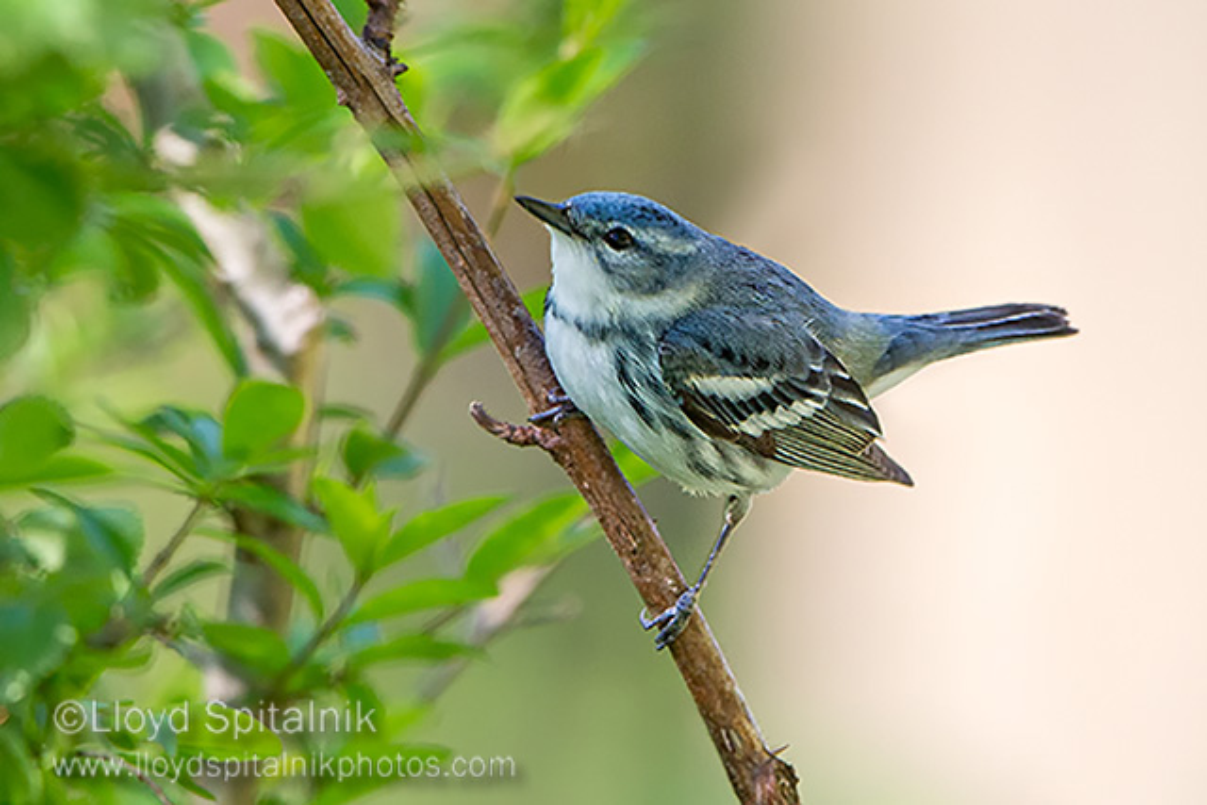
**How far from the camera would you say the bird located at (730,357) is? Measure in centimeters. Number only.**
36

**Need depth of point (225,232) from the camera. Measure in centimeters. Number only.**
26

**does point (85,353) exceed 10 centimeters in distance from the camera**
yes

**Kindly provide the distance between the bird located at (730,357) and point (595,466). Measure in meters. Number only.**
0.10

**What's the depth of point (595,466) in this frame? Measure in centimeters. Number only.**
26

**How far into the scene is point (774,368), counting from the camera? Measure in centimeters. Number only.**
37

